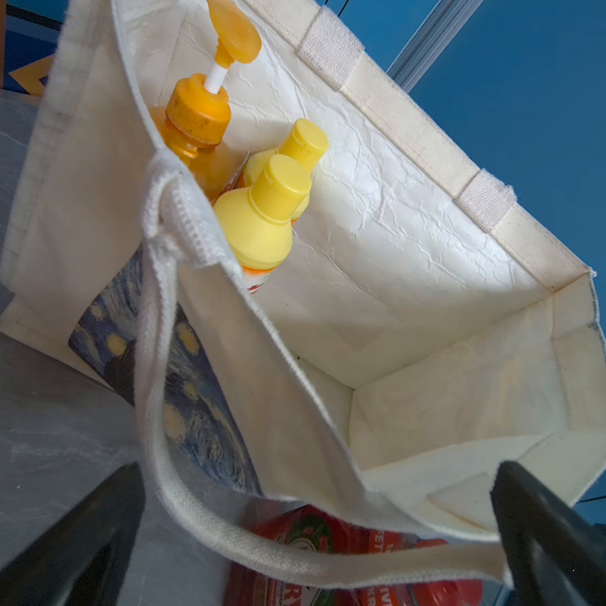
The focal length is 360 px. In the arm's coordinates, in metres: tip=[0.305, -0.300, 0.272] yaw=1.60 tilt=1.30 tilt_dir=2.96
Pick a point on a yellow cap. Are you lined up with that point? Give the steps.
Yellow cap: pixel (281, 188)
Spot straight below the gripper: (98, 582)
Gap right in the picture ≈ -0.013 m, after correcting for the viewing angle (in raw pixels, the point is right of the landing spot)
Gap up in the picture ≈ 0.145 m
Picture right, in the arm's axes = (cos(yaw), sin(yaw)) = (cos(1.60), sin(1.60)) = (-0.029, 1.000)
Picture up, in the arm's axes = (-sin(yaw), cos(yaw)) = (-1.000, -0.029)
Move = gap right * picture right + gap up * picture up = -0.013 * (-0.029, 1.000) + 0.145 * (-1.000, -0.029) = (-0.145, -0.017) m
Goal = tip + move = (0.305, -0.300) + (-0.145, -0.017) = (0.160, -0.317) m
Length of the move = sqrt((-0.145)^2 + (-0.017)^2) = 0.146 m
Lined up (within 0.02 m)? 0.146 >= 0.02, so no
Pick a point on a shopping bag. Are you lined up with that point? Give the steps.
Shopping bag: pixel (409, 361)
Spot straight below the gripper: (98, 582)
Gap right in the picture ≈ 0.226 m
Gap up in the picture ≈ 0.185 m
Picture right, in the arm's axes = (cos(yaw), sin(yaw)) = (cos(1.60), sin(1.60)) = (-0.029, 1.000)
Picture up, in the arm's axes = (-sin(yaw), cos(yaw)) = (-1.000, -0.029)
Move = gap right * picture right + gap up * picture up = 0.226 * (-0.029, 1.000) + 0.185 * (-1.000, -0.029) = (-0.192, 0.221) m
Goal = tip + move = (0.305, -0.300) + (-0.192, 0.221) = (0.113, -0.079) m
Length of the move = sqrt((-0.192)^2 + 0.221^2) = 0.293 m
Lined up (within 0.02 m)? 0.293 >= 0.02, so no
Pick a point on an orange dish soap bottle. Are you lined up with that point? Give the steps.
Orange dish soap bottle: pixel (192, 121)
Spot straight below the gripper: (98, 582)
Gap right in the picture ≈ -0.068 m, after correcting for the viewing angle (in raw pixels, the point is right of the landing spot)
Gap up in the picture ≈ 0.183 m
Picture right, in the arm's axes = (cos(yaw), sin(yaw)) = (cos(1.60), sin(1.60)) = (-0.029, 1.000)
Picture up, in the arm's axes = (-sin(yaw), cos(yaw)) = (-1.000, -0.029)
Move = gap right * picture right + gap up * picture up = -0.068 * (-0.029, 1.000) + 0.183 * (-1.000, -0.029) = (-0.181, -0.073) m
Goal = tip + move = (0.305, -0.300) + (-0.181, -0.073) = (0.124, -0.373) m
Length of the move = sqrt((-0.181)^2 + (-0.073)^2) = 0.195 m
Lined up (within 0.02 m)? 0.195 >= 0.02, so no
